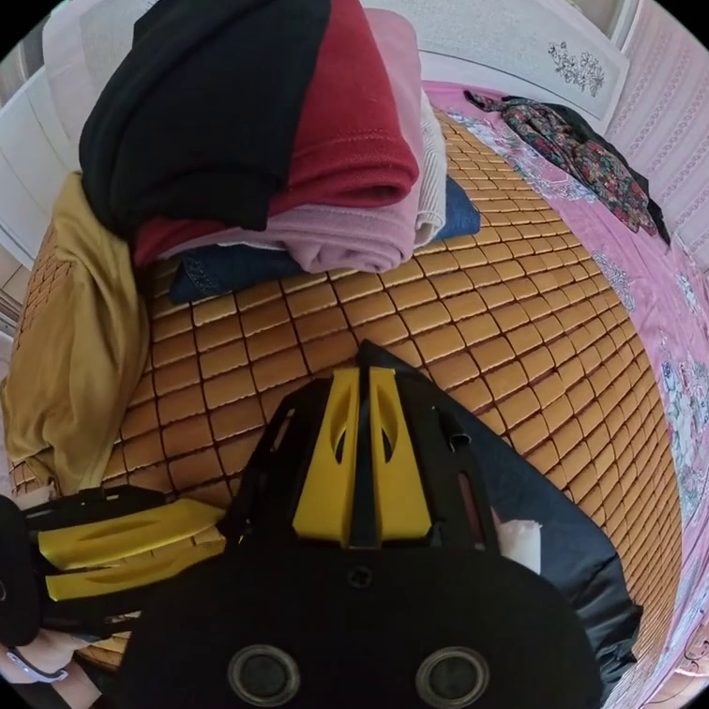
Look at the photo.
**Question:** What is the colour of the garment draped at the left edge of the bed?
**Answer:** Mustard yellow

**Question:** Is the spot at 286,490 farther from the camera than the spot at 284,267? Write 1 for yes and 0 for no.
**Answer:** 0

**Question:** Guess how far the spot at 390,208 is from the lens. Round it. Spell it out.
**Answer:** Thirteen centimetres

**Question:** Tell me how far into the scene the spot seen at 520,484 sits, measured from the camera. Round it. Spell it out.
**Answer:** Fifteen centimetres

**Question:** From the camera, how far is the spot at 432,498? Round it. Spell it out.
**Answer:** Six centimetres

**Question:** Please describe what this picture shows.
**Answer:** A wrist-mounted view shows two black and yellow grippers over a bed covered with a brown tiled mat, on which there are a stack of folded clothes and several loose garments.

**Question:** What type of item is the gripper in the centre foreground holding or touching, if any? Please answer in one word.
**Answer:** Fabric

